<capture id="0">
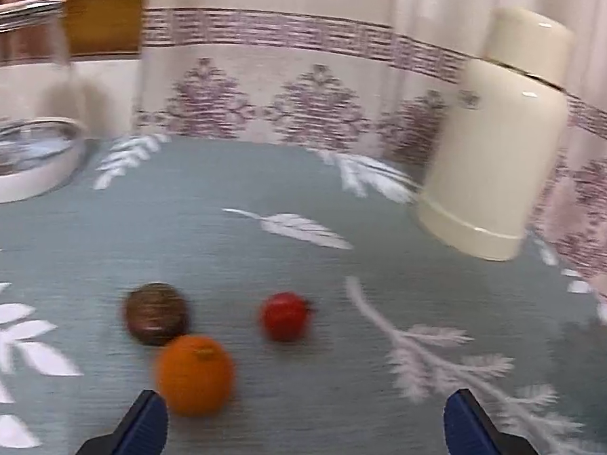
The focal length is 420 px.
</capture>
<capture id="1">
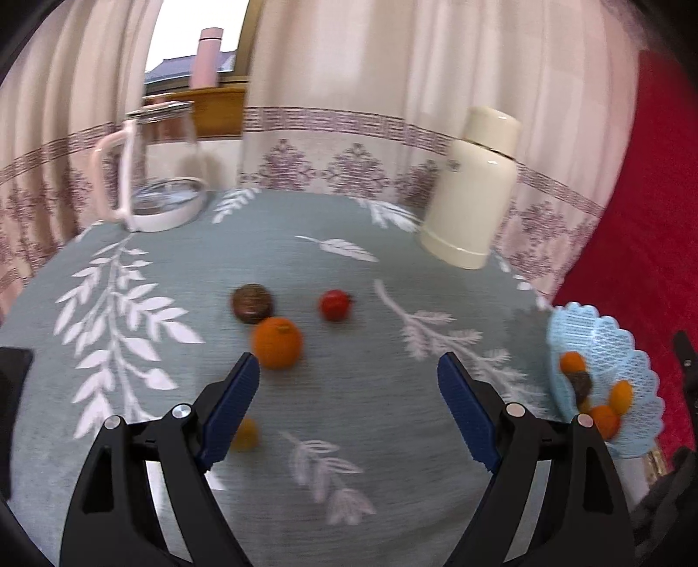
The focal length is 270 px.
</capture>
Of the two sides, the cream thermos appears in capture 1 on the right.
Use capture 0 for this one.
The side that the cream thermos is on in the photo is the right.
